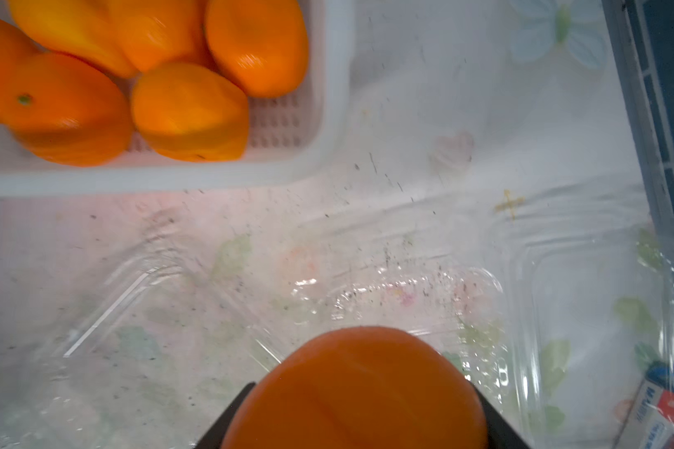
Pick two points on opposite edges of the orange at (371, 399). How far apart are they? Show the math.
True size ≈ 5.8 cm
Edges: (245, 399), (478, 399)
Size in the image = 478 - 245 = 233 px
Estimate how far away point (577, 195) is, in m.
0.247
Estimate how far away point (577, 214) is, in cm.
24.8
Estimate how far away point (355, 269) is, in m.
0.254
